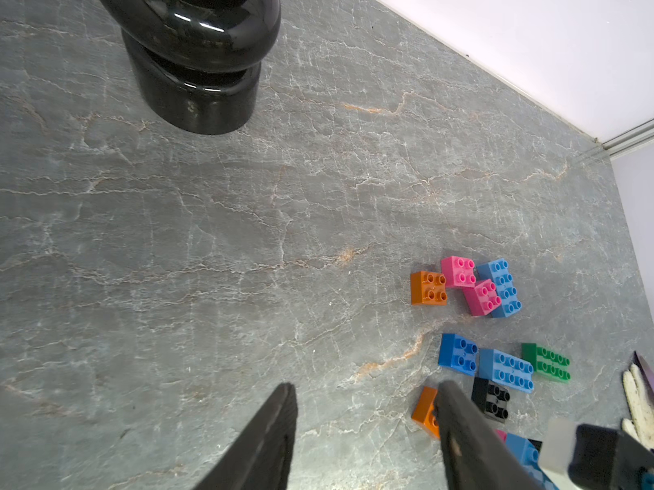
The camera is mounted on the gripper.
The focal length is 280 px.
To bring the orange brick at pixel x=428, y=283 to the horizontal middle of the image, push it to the left.
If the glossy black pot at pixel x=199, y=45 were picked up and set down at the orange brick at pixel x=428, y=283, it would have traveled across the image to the right.
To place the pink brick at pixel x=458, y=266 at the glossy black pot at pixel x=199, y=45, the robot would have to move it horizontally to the left in the image.
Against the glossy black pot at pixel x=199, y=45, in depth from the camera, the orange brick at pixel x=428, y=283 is farther.
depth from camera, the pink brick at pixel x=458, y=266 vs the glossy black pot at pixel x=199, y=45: farther
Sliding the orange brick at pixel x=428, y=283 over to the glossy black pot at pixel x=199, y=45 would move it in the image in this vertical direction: up.
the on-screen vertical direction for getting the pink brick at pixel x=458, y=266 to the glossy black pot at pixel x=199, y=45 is up
